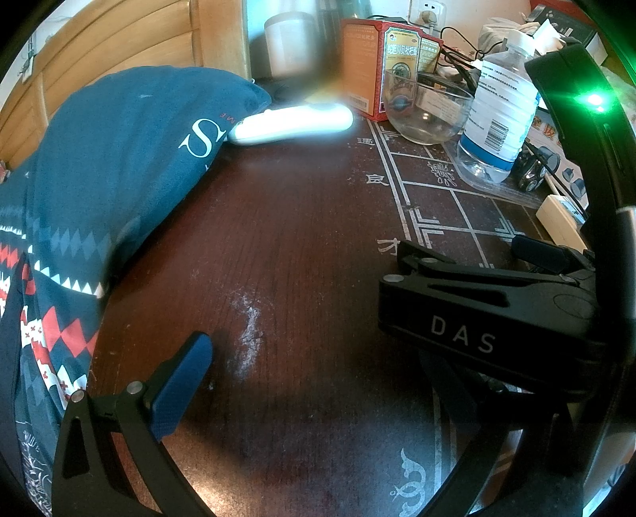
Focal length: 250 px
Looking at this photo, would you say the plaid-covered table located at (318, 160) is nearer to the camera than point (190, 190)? Plaid-covered table not found.
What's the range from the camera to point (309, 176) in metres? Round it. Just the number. 0.18
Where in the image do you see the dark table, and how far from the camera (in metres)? (302, 239), 0.15m
